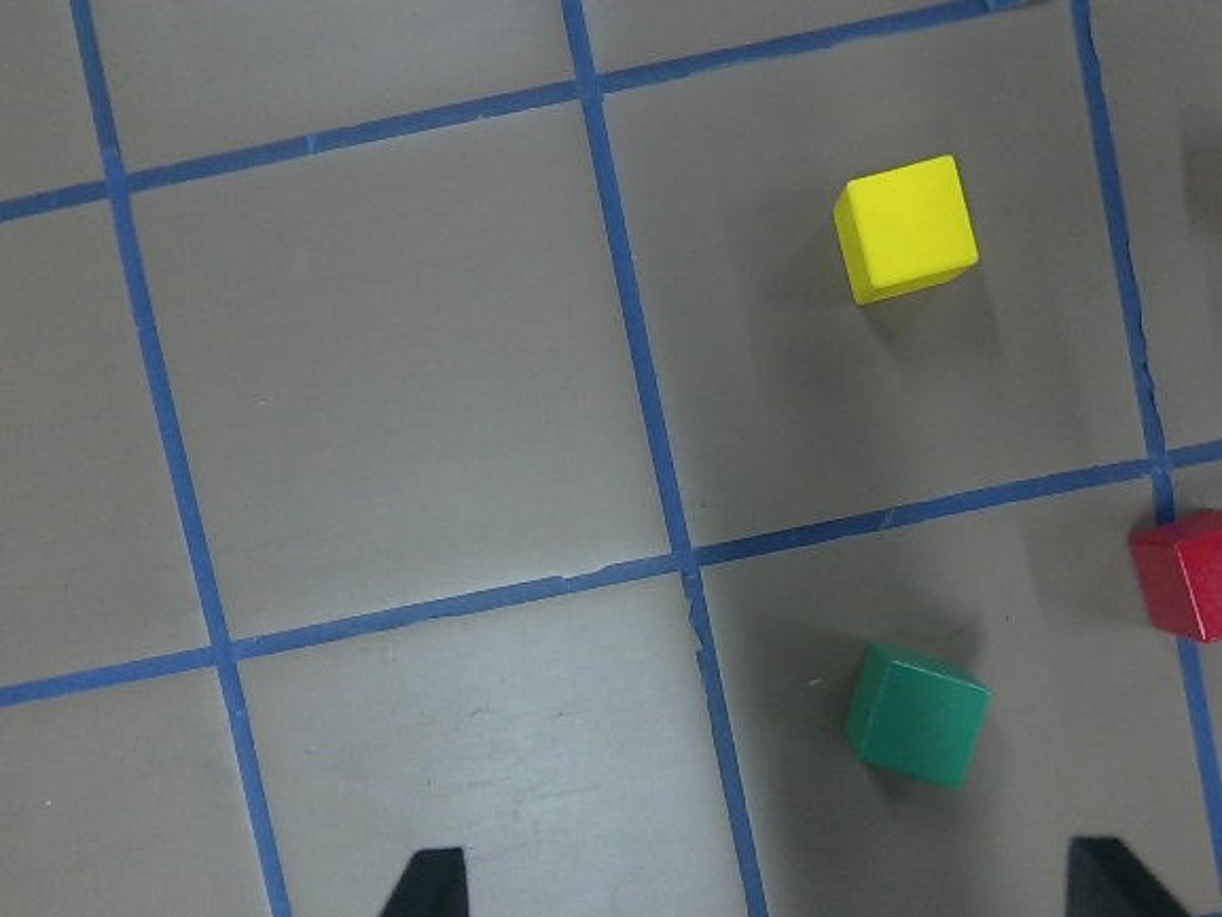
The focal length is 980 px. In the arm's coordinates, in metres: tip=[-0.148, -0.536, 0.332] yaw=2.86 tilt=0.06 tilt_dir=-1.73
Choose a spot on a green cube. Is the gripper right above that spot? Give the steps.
Green cube: at (915, 718)
Spot straight below the gripper: (714, 595)
Offset right in the picture ≈ 0.092 m
Offset up in the picture ≈ -0.051 m
Picture right, in the arm's axes = (cos(yaw), sin(yaw)) = (cos(2.86), sin(2.86)) = (-0.961, 0.278)
Picture up, in the arm's axes = (-sin(yaw), cos(yaw)) = (-0.278, -0.961)
Move = offset right × picture right + offset up × picture up = 0.092 × (-0.961, 0.278) + (-0.051) × (-0.278, -0.961) = (-0.074, 0.075) m
Target = tip + move = (-0.148, -0.536) + (-0.074, 0.075) = (-0.222, -0.461) m
Distance to move = √((-0.074)² + 0.075²) = 0.105 m
Lined up (within 0.02 m)? 0.105 ≥ 0.02, so no
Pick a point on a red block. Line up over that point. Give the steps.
Red block: at (1216, 577)
Spot straight below the gripper: (714, 595)
Offset right in the picture ≈ 0.228 m
Offset up in the picture ≈ 0.014 m
Picture right, in the arm's axes = (cos(yaw), sin(yaw)) = (cos(2.86), sin(2.86)) = (-0.961, 0.278)
Picture up, in the arm's axes = (-sin(yaw), cos(yaw)) = (-0.278, -0.961)
Move = offset right × picture right + offset up × picture up = 0.228 × (-0.961, 0.278) + 0.014 × (-0.278, -0.961) = (-0.223, 0.050) m
Target = tip + move = (-0.148, -0.536) + (-0.223, 0.050) = (-0.371, -0.486) m
Distance to move = √((-0.223)² + 0.050²) = 0.229 m
Already lined up (within 0.02 m)? 0.229 ≥ 0.02, so no
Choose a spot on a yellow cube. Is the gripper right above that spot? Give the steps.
Yellow cube: at (905, 234)
Spot straight below the gripper: (714, 595)
Offset right in the picture ≈ 0.085 m
Offset up in the picture ≈ 0.169 m
Picture right, in the arm's axes = (cos(yaw), sin(yaw)) = (cos(2.86), sin(2.86)) = (-0.961, 0.278)
Picture up, in the arm's axes = (-sin(yaw), cos(yaw)) = (-0.278, -0.961)
Move = offset right × picture right + offset up × picture up = 0.085 × (-0.961, 0.278) + 0.169 × (-0.278, -0.961) = (-0.129, -0.139) m
Target = tip + move = (-0.148, -0.536) + (-0.129, -0.139) = (-0.277, -0.675) m
Distance to move = √((-0.129)² + (-0.139)²) = 0.190 m
Lined up (within 0.02 m)? 0.190 ≥ 0.02, so no
